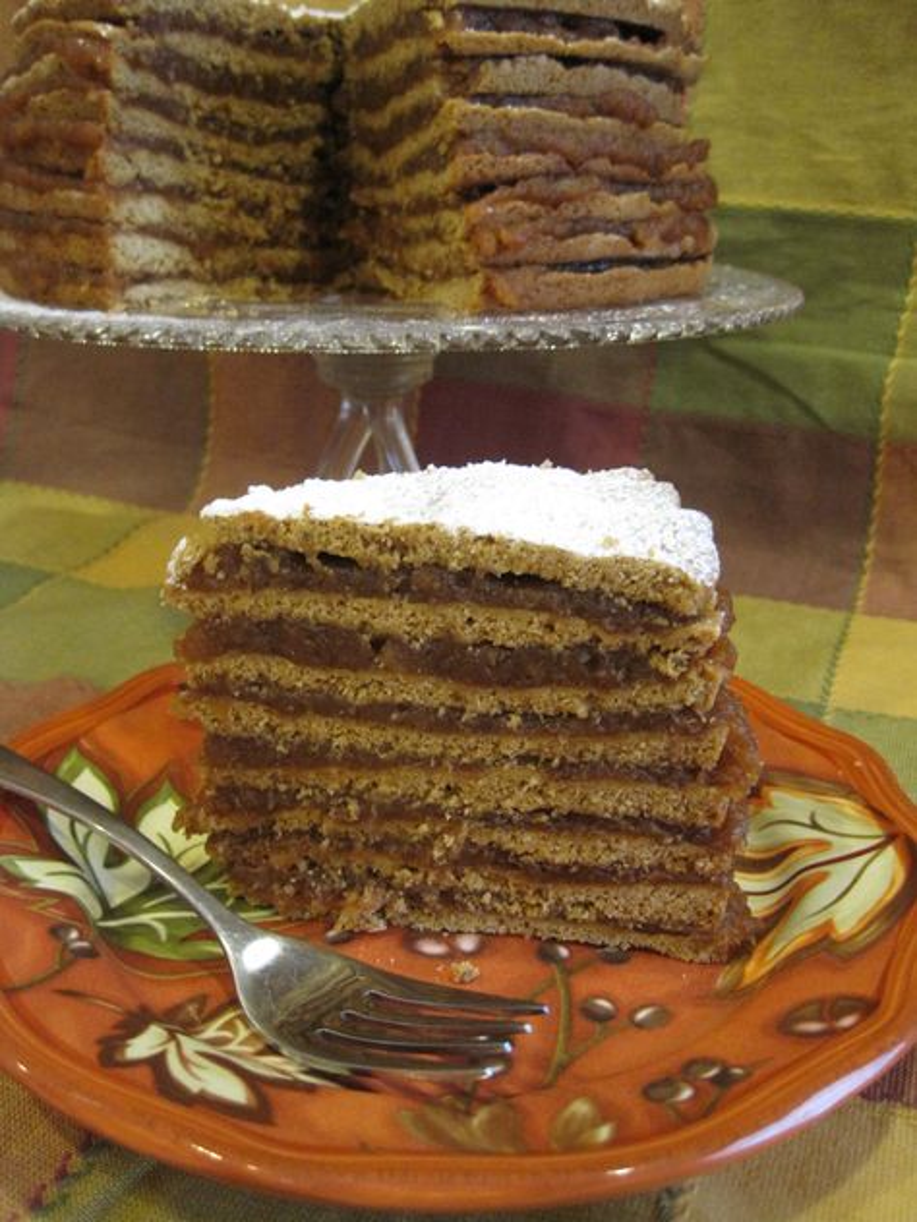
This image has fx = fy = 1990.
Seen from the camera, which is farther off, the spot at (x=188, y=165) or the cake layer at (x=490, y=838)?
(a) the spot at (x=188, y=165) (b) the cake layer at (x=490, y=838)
a
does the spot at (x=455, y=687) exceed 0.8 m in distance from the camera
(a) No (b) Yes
a
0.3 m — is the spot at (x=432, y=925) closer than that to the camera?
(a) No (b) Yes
a
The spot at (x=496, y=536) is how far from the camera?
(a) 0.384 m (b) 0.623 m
a
